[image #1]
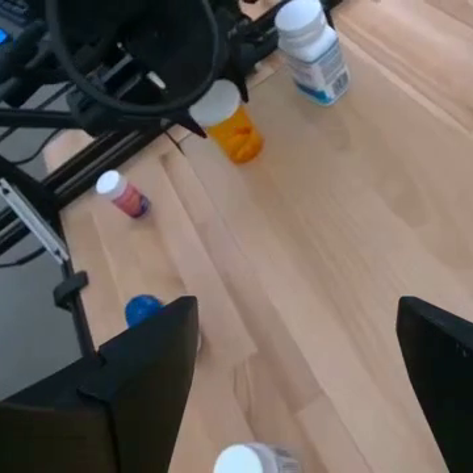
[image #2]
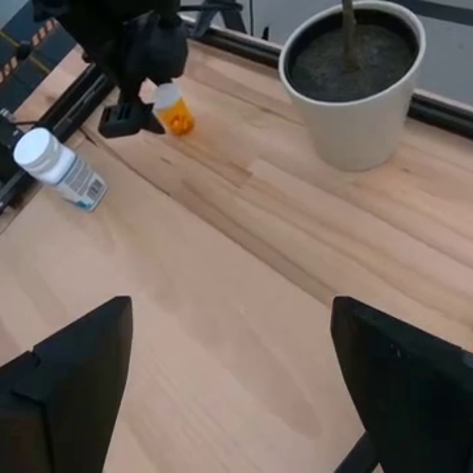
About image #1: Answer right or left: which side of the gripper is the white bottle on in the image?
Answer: right
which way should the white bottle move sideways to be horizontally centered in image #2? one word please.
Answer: right
